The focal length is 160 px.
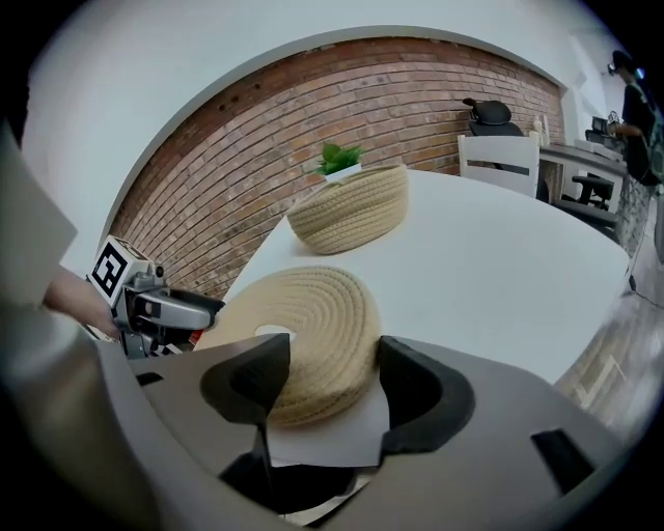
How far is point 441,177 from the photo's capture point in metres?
0.37

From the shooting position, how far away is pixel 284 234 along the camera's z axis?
17.52 inches

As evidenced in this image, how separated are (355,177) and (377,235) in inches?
5.91

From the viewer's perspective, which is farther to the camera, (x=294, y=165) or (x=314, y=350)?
(x=294, y=165)

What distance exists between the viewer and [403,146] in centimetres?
64.1

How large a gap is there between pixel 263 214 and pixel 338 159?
1.828 feet

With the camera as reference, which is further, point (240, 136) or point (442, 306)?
point (240, 136)

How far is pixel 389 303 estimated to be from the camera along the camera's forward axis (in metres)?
0.14

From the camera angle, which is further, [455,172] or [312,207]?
[455,172]

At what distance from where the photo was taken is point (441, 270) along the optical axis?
0.465ft

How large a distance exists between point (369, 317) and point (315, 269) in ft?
0.28

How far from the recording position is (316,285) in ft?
0.49

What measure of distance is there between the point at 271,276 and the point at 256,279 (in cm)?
11.9

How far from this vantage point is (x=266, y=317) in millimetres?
140

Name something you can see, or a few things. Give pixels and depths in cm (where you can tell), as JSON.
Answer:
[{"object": "white chair", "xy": [499, 162]}, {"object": "small potted plant", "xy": [340, 162], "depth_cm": 38.1}, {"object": "basket", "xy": [349, 216], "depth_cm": 21.7}]

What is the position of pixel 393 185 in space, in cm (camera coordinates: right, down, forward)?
(8.9, -11.0, 20.8)

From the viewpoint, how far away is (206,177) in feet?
2.10

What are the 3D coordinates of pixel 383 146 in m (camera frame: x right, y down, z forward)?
(0.243, -0.550, 0.642)
